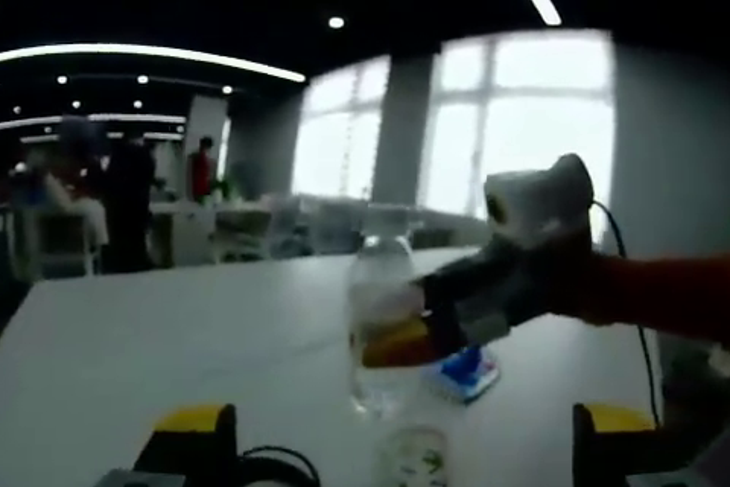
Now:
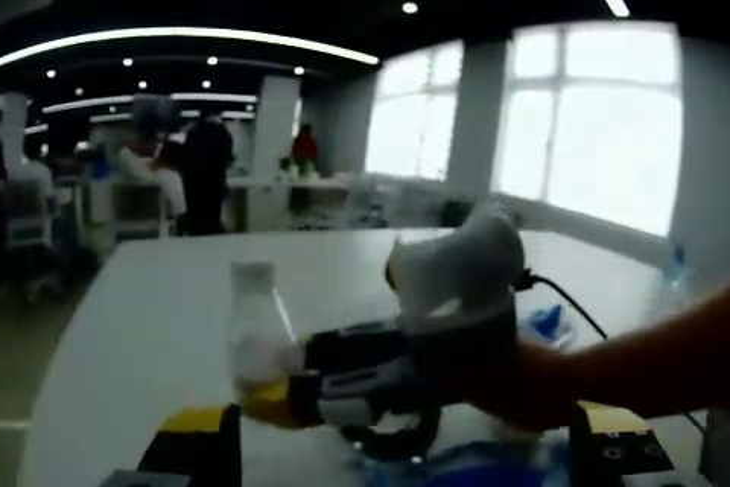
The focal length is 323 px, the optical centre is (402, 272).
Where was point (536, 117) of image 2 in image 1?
[462, 131]
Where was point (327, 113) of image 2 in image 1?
[254, 134]
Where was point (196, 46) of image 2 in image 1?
[129, 64]
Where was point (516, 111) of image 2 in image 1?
[442, 125]
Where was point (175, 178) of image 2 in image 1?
[97, 207]
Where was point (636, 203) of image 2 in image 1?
hidden
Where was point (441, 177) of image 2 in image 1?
[366, 196]
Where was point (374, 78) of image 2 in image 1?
[301, 96]
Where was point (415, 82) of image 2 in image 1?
[341, 100]
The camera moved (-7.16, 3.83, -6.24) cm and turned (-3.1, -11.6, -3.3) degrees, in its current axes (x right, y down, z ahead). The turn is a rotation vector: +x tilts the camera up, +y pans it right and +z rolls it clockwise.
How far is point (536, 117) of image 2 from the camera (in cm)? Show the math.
In image 1: (462, 131)
Lens distortion: too large to triangulate
Depth ≈ 253.5 cm
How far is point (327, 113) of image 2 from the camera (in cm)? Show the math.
In image 1: (254, 134)
Lens distortion: too large to triangulate
Depth ≈ 543.0 cm
